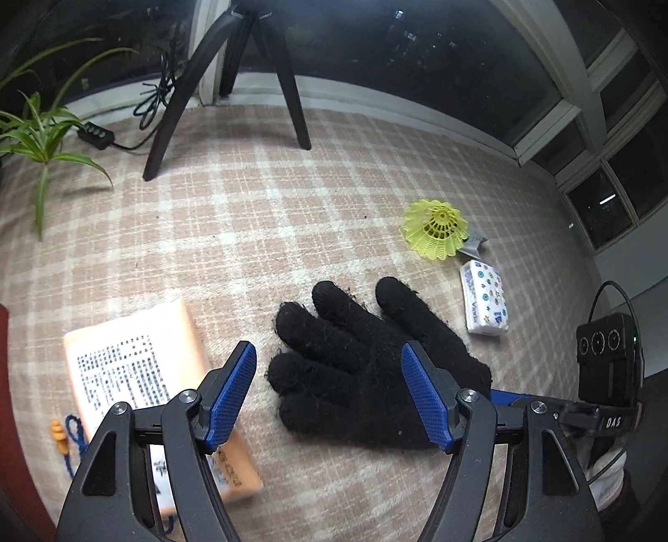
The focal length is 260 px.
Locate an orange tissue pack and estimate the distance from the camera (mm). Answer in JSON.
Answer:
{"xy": [138, 375], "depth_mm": 86}

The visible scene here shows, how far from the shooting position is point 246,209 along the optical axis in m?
0.196

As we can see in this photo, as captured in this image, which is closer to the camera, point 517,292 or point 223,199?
point 223,199

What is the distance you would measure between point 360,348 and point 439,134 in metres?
0.464

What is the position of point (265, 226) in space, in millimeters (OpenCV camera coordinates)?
(-51, -40, 196)

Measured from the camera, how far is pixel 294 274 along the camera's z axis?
0.187m

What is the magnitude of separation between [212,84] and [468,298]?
379 mm

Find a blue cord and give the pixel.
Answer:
[63,438]

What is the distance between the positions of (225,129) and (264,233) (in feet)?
0.481

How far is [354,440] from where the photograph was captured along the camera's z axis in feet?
0.452

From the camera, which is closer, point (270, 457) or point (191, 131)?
point (270, 457)

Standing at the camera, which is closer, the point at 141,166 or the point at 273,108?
the point at 141,166

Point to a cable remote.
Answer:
(94, 134)

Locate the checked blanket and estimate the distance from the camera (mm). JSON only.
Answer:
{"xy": [259, 217], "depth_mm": 197}

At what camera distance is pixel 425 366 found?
9.1cm

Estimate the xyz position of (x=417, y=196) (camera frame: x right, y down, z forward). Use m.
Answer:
(0.107, -0.098, 0.285)

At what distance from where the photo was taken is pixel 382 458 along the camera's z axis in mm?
148

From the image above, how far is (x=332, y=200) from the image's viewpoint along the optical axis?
0.759 feet

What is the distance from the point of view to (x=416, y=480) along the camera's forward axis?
0.146 m

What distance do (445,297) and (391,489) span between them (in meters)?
0.182

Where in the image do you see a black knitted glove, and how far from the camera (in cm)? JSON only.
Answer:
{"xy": [368, 359], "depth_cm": 15.8}

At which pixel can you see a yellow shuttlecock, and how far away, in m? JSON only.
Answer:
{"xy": [436, 229], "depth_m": 0.235}

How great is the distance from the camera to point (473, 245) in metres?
0.252
